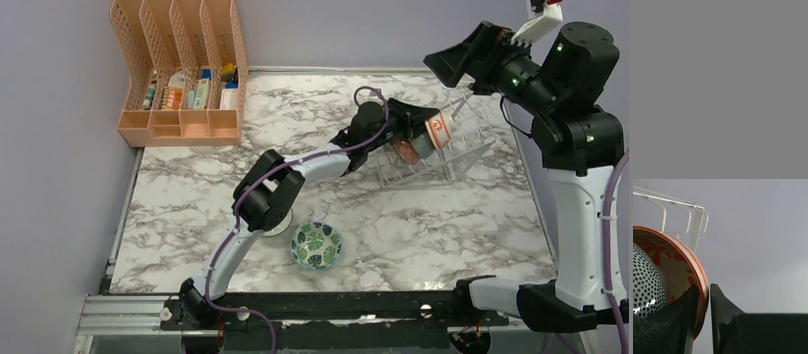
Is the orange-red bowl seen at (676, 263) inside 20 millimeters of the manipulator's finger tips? No
